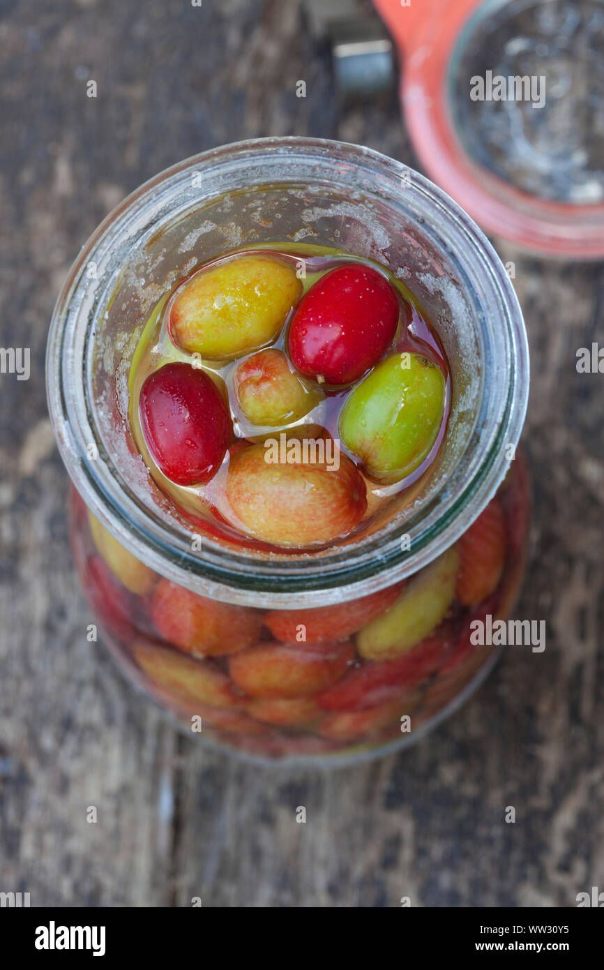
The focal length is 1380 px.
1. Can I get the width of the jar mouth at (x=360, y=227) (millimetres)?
73
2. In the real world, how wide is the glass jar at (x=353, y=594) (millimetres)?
73
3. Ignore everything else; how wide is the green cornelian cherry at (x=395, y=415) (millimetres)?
15
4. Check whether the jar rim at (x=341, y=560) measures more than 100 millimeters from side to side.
no
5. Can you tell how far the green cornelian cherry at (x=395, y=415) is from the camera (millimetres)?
213
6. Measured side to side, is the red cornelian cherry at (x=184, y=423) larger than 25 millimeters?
no
